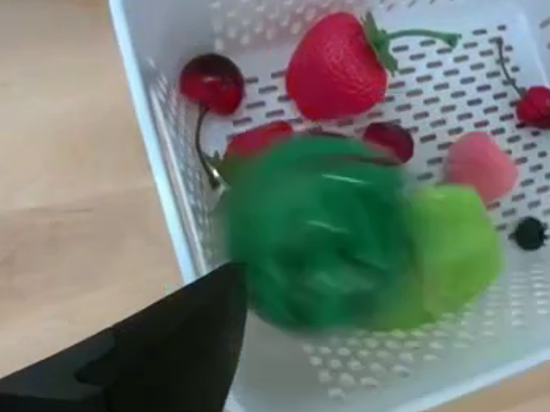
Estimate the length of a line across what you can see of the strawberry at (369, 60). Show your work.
Actual size ~ 3.5 cm
Opposite edges: (335, 15), (388, 85)
Size in pixels = sqrt((388 - 335)**2 + (85 - 15)**2) = 88 px
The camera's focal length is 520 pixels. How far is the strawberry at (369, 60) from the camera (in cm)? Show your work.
Depth = focal length * actual size / size in pixels = 520 * 3.5 / 88 = 20.7 cm
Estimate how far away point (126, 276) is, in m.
0.209
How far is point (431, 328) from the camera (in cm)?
18.9
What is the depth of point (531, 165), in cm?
25.1
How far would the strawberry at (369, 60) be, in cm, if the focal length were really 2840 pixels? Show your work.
Depth = focal length * actual size / size in pixels = 2840 * 3.5 / 88 = 113.0 cm
